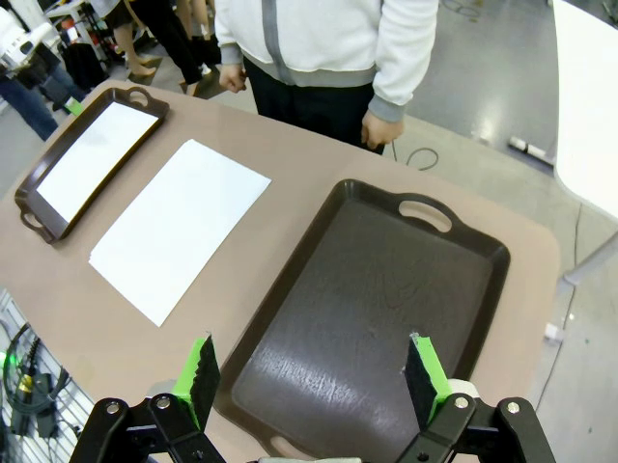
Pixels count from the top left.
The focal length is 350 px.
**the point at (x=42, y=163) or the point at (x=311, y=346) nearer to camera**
the point at (x=311, y=346)

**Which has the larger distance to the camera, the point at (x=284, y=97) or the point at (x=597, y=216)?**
the point at (x=597, y=216)

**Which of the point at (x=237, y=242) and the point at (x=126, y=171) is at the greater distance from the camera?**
the point at (x=126, y=171)

